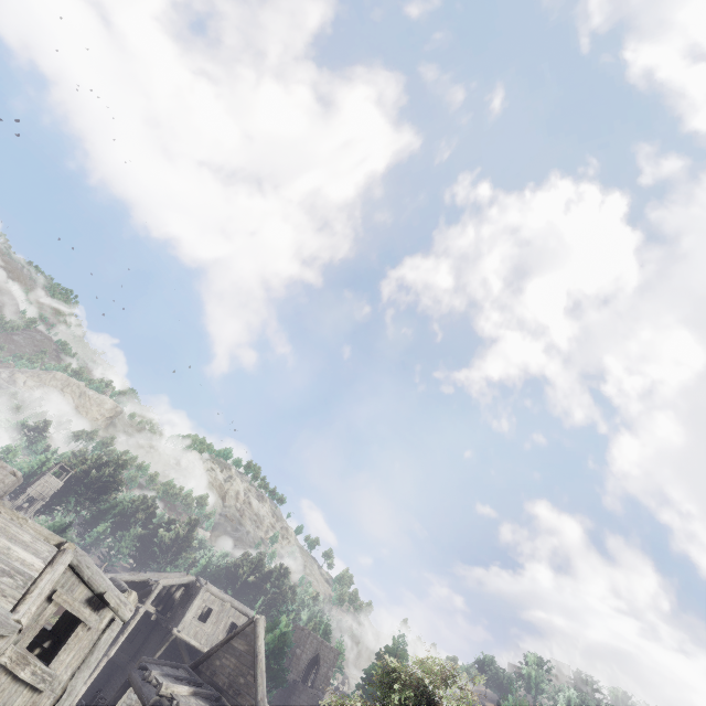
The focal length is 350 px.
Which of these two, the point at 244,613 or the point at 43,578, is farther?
the point at 244,613

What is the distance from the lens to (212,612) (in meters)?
25.2

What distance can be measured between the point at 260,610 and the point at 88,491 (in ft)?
135

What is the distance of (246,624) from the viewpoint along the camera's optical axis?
1759 centimetres

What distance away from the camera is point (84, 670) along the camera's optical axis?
8.81 meters

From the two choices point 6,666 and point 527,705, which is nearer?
point 6,666

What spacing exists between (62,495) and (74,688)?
8765 cm

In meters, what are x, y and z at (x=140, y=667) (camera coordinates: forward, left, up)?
(17.08, 10.27, -15.24)

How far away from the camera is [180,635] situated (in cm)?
2353

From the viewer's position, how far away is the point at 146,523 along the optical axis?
7231 cm

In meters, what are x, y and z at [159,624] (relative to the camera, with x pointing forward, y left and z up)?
(25.98, 14.25, -20.02)

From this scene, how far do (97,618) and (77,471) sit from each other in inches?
3355

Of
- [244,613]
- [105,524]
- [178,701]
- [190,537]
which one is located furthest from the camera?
[105,524]

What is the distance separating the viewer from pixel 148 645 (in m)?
24.7

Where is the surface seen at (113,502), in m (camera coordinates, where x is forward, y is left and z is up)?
(74.31, 50.51, -31.47)

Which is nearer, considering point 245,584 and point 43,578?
point 43,578

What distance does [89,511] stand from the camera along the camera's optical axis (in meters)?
79.9

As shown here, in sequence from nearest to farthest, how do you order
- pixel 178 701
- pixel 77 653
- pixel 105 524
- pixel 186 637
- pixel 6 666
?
pixel 6 666 < pixel 77 653 < pixel 178 701 < pixel 186 637 < pixel 105 524

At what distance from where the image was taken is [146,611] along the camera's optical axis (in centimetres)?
2595

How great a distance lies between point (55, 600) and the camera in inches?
351

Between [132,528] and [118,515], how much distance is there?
6.70 m

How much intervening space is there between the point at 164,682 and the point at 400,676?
11.3 m

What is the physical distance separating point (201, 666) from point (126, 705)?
10.1m
